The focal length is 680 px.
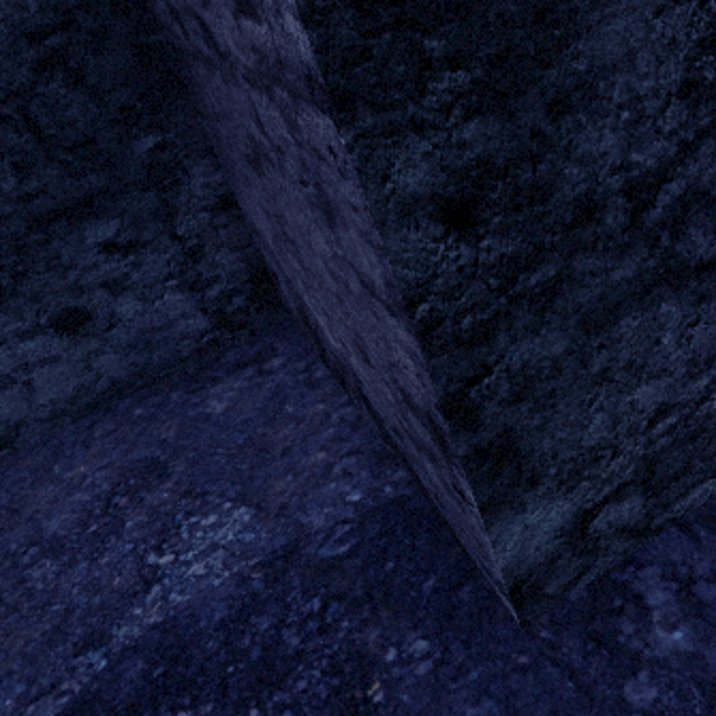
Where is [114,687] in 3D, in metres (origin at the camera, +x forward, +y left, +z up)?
(2.49, 0.79, -1.04)

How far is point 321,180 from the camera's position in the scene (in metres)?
1.67

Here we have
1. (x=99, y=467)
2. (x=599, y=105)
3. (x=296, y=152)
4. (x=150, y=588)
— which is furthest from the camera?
(x=99, y=467)

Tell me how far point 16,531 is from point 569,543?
2.55 m

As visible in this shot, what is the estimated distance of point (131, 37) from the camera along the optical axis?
10.6 ft

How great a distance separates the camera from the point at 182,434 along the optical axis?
140 inches

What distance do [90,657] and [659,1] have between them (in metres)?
2.71

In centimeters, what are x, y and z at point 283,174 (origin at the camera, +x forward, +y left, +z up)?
(211, 24, 59)

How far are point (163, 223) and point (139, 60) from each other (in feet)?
2.83

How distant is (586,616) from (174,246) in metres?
2.73

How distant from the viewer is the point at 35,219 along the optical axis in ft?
11.4

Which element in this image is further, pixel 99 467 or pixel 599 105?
pixel 99 467

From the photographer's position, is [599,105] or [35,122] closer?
[599,105]

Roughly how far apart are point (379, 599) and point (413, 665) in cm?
26

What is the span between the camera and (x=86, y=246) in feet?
11.9

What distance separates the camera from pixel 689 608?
6.61 feet

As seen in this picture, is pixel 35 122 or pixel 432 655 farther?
pixel 35 122

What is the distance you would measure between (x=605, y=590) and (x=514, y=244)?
1.15m

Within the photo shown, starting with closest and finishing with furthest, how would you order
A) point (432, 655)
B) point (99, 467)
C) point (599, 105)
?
point (599, 105), point (432, 655), point (99, 467)

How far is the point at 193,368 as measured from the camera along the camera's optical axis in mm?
4082

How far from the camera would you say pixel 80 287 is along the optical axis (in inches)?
146

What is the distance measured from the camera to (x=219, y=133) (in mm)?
3093

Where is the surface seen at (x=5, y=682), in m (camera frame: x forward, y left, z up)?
(2.67, 1.23, -1.10)
